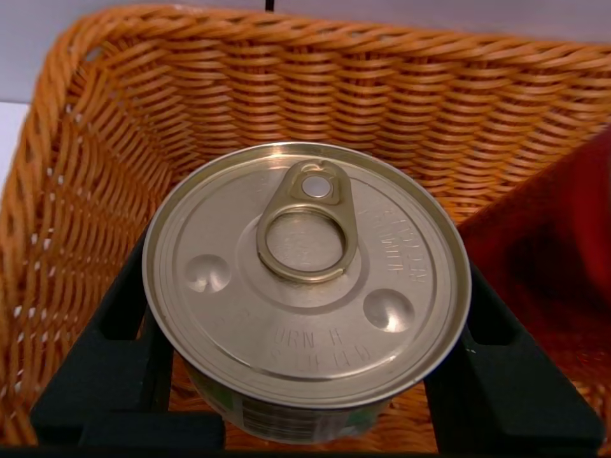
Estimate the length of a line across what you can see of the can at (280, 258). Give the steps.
True size ≈ 6.7 cm
Opposite edges: (197, 170), (405, 389)
Apparent size = √((405 - 197)² + (389 - 170)²) = 302 px
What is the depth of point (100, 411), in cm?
7.1
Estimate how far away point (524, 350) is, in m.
0.083
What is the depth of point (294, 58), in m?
0.172
